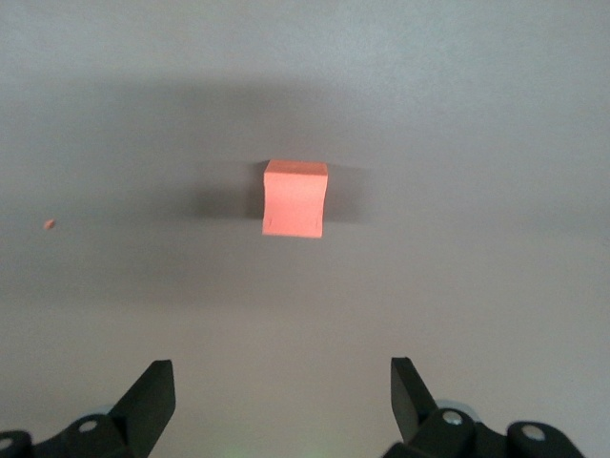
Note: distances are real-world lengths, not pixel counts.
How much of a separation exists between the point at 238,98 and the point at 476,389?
1.630 ft

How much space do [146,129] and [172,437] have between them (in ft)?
1.560

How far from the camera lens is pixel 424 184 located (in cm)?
40.8

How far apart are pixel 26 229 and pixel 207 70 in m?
0.300

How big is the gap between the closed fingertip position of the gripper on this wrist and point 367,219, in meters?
0.284

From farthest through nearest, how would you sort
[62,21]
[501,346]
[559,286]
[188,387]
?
1. [188,387]
2. [501,346]
3. [559,286]
4. [62,21]

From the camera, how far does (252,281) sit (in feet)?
1.518

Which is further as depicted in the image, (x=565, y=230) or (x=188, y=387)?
(x=188, y=387)

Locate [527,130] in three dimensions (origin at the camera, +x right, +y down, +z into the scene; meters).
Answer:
(0.229, -0.104, 0.381)

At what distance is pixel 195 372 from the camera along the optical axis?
0.524 meters

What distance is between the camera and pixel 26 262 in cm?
46.4

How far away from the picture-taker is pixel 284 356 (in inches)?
19.96

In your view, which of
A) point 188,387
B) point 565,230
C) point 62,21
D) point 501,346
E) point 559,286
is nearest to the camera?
point 62,21

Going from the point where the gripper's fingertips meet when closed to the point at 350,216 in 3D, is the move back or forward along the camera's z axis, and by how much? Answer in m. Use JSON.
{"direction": "forward", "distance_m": 0.262}

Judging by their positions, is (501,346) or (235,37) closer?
(235,37)

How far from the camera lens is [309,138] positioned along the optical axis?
1.289 ft

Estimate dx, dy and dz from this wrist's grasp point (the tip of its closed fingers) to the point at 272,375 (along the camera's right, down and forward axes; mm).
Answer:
(-39, 146, 358)

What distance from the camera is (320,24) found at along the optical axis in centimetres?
35.0

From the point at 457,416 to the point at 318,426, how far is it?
518mm

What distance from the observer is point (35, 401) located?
21.97 inches

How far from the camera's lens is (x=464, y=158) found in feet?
1.296

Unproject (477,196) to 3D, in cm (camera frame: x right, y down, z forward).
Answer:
(19.0, -3.8, 41.0)

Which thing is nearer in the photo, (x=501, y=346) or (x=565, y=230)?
(x=565, y=230)

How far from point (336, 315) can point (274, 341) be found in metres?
0.093

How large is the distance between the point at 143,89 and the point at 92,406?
48.0 centimetres

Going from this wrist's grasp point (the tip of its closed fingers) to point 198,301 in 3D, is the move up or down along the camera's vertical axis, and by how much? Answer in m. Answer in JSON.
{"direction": "down", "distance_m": 0.031}

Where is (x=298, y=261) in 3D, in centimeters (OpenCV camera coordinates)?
(-1.0, 3.8, 45.0)
